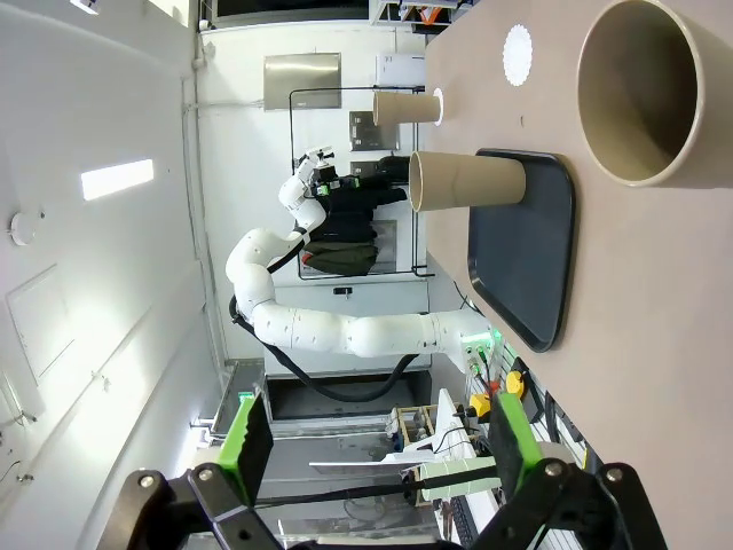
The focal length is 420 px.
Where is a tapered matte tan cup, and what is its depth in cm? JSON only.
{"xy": [447, 180], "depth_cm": 53.2}
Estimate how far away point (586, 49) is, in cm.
16.5
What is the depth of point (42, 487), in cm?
133.0
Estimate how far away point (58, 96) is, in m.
1.550
